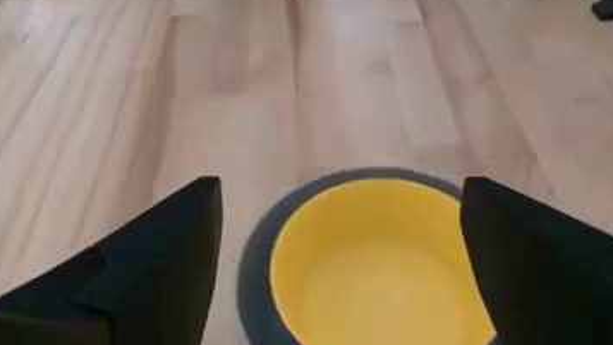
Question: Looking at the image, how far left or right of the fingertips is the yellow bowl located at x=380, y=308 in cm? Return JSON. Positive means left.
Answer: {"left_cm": -3.6}

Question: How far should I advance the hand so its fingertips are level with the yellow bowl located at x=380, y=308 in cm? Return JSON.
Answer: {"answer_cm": 15.0}

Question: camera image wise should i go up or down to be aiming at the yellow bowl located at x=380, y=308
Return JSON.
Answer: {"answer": "down"}

